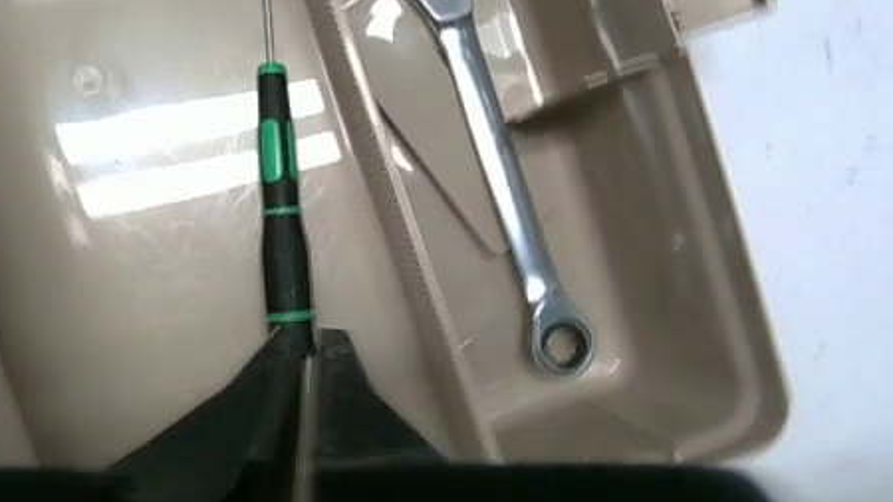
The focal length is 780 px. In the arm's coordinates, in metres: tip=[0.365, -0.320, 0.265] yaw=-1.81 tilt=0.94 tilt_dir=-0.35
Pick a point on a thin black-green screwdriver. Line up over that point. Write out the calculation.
Thin black-green screwdriver: at (284, 249)
Spot straight below the gripper: (257, 311)
Gap right in the picture ≈ 0.002 m
Gap up in the picture ≈ 0.024 m
Picture right, in the arm's axes = (cos(yaw), sin(yaw)) = (cos(-1.81), sin(-1.81)) = (-0.237, -0.972)
Picture up, in the arm's axes = (-sin(yaw), cos(yaw)) = (0.972, -0.237)
Move = gap right × picture right + gap up × picture up = 0.002 × (-0.237, -0.972) + 0.024 × (0.972, -0.237) = (0.023, -0.008) m
Goal = tip + move = (0.365, -0.320) + (0.023, -0.008) = (0.388, -0.328) m
Length of the move = √(0.023² + (-0.008)²) = 0.024 m
Already lined up (within 0.02 m)? 0.024 ≥ 0.02, so no
